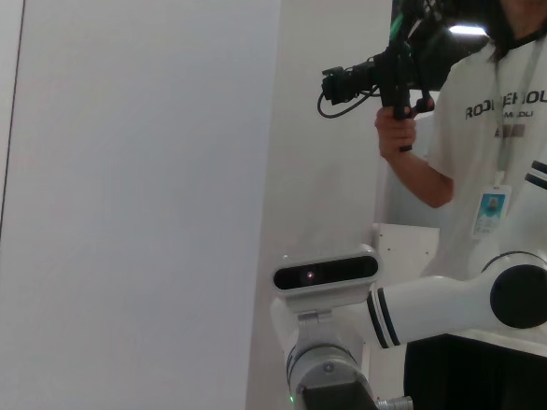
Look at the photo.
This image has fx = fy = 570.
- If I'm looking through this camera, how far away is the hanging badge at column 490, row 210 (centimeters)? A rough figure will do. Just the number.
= 106
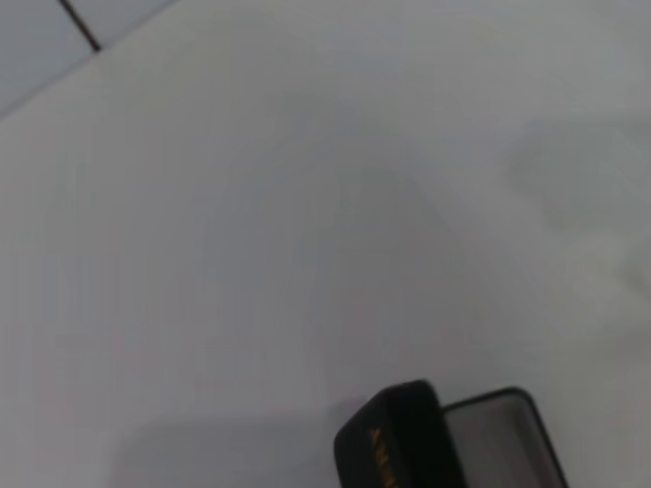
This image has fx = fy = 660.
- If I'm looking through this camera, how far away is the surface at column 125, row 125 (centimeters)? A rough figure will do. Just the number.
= 54
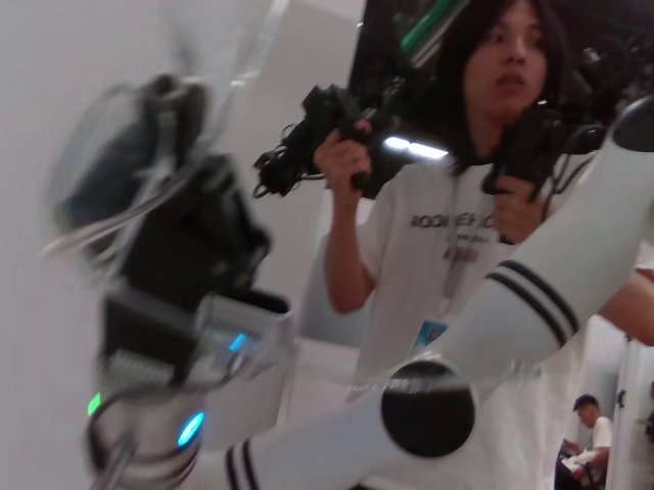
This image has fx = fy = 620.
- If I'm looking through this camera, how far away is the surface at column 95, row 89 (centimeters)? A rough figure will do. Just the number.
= 74
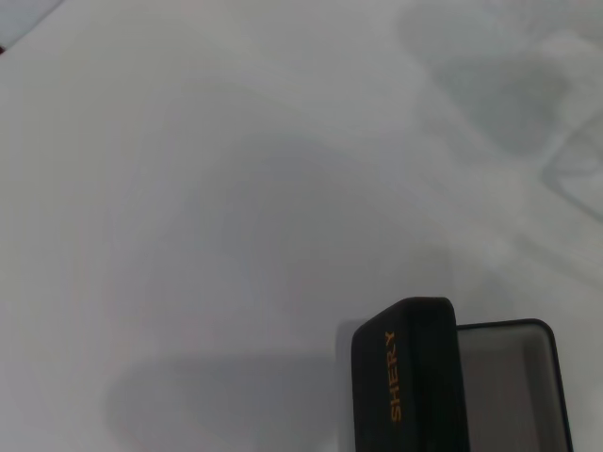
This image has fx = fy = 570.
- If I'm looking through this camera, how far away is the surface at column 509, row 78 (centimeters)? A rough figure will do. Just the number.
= 51
